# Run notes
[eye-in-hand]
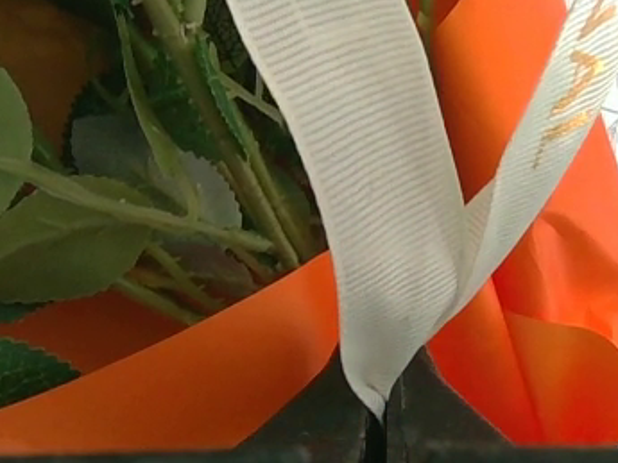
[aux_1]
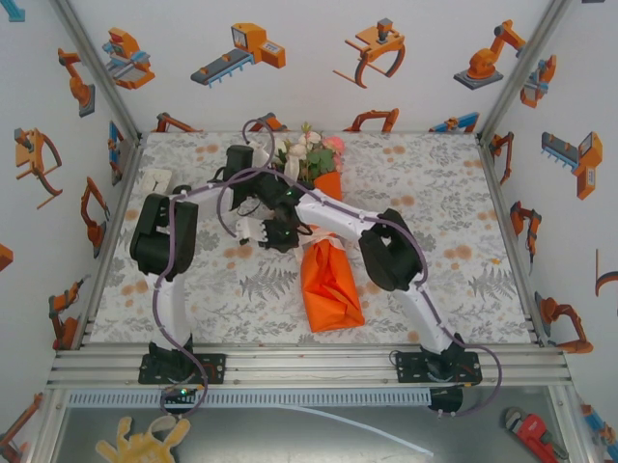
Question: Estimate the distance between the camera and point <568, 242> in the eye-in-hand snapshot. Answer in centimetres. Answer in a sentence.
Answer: I'd estimate 19.1 centimeters.

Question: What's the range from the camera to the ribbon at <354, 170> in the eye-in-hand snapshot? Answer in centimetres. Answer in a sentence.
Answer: The camera is 10.0 centimeters from the ribbon at <354, 170> in the eye-in-hand snapshot.

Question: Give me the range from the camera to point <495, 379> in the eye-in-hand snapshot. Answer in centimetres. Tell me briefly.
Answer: 19.1 centimeters.

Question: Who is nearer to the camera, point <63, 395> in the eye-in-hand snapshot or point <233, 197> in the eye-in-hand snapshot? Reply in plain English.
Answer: Point <63, 395> in the eye-in-hand snapshot, by the look of it.

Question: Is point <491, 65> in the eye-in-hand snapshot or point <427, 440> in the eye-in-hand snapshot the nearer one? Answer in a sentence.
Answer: Point <427, 440> in the eye-in-hand snapshot is closer to the camera.

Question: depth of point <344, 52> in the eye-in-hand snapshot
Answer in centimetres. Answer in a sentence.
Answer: It's roughly 9.8 centimeters from the lens.

